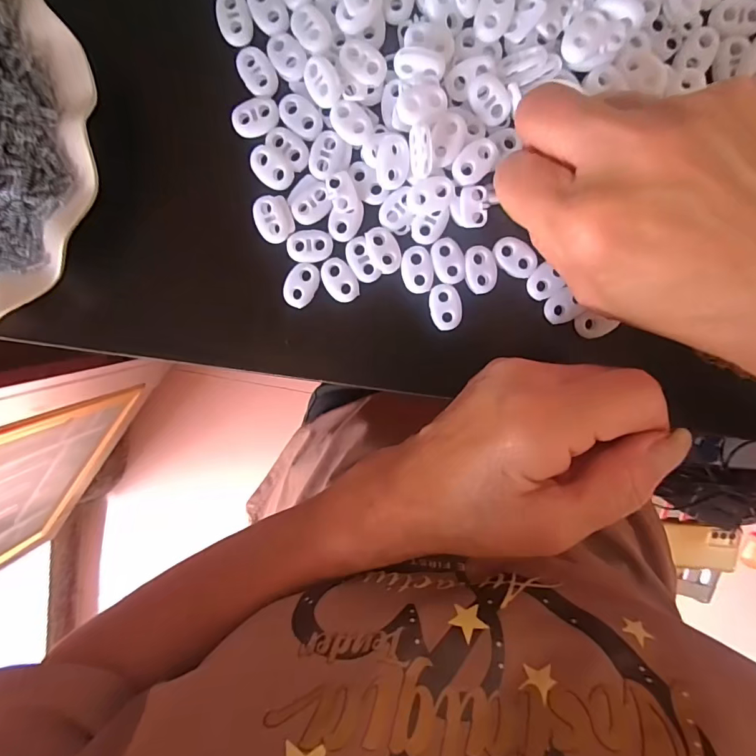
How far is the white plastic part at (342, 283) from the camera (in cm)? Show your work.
Endpoints: (326, 260), (352, 300)
Real span: about 2.4 cm
Span in the image = sqrt((352 - 326)^2 + (300 - 260)^2) = 48 px
Focal length: about 450 px
Depth = focal length * real span / span in the image = 450 * 2.4 / 48 = 22.5 cm
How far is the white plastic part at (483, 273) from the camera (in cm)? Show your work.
Endpoints: (481, 246), (481, 294)
Real span: about 2.3 cm
Span in the image = 294 - 246 = 48 px
Depth = focal length * real span / span in the image = 450 * 2.3 / 48 = 21.6 cm
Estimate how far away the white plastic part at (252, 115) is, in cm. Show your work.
Endpoints: (231, 118), (279, 118)
Real span: about 2.3 cm
Span in the image = 279 - 231 = 48 px
Depth = focal length * real span / span in the image = 450 * 2.3 / 48 = 21.6 cm
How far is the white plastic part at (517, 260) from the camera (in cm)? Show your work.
Endpoints: (497, 241), (532, 272)
Real span: about 2.3 cm
Span in the image = sqrt((532 - 497)^2 + (272 - 241)^2) = 47 px
Depth = focal length * real span / span in the image = 450 * 2.3 / 47 = 22.0 cm
